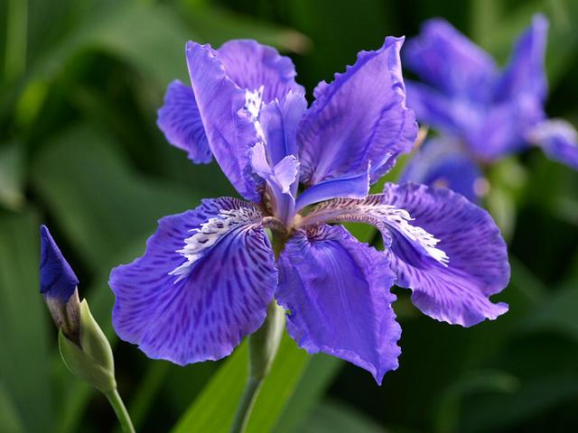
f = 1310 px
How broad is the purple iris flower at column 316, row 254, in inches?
3.3 in
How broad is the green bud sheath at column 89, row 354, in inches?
0.5 in
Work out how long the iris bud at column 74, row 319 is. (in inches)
1.7 in
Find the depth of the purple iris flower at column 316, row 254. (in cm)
31.6 cm
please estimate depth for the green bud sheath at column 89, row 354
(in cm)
31.8 cm
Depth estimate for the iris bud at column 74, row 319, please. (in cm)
31.5 cm
